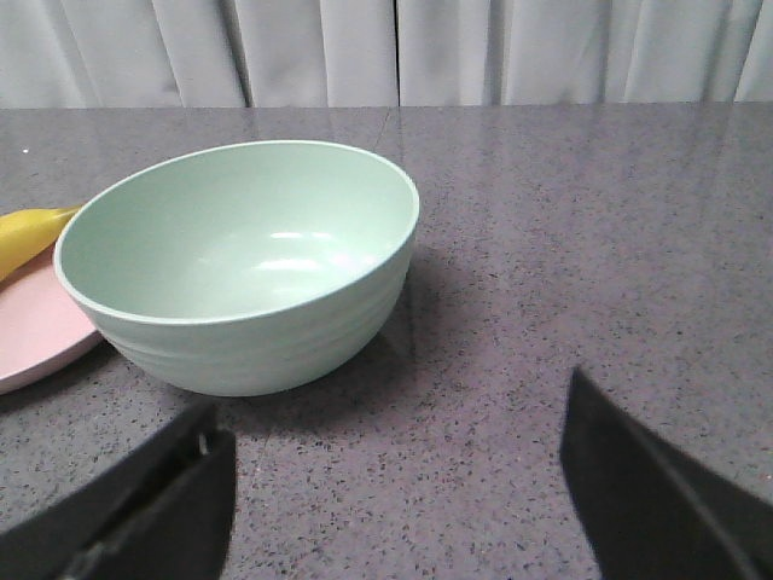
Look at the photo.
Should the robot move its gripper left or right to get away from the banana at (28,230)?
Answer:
right
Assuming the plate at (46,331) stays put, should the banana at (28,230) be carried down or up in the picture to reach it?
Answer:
down
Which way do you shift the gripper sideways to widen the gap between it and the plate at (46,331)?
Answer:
right
